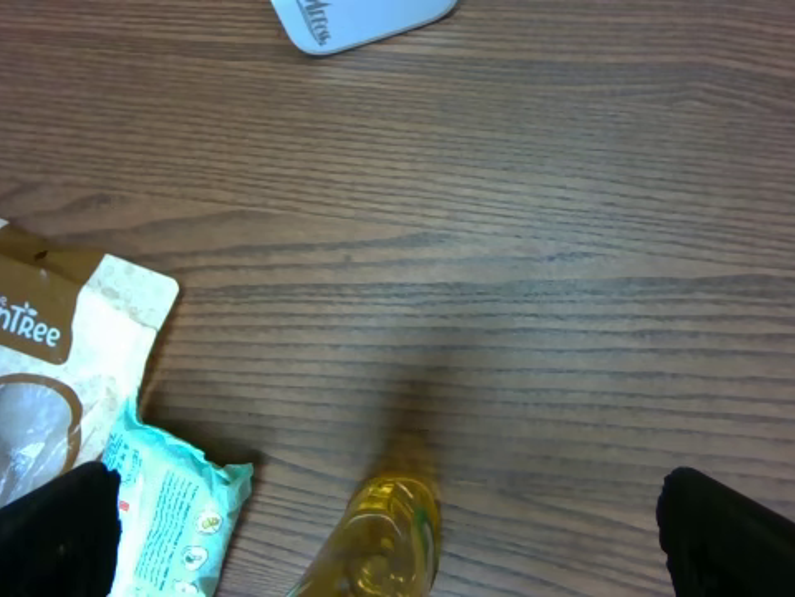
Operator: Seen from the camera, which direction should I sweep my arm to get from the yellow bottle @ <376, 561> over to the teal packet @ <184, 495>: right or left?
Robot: left
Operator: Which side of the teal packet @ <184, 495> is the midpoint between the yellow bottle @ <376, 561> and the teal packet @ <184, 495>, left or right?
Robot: right
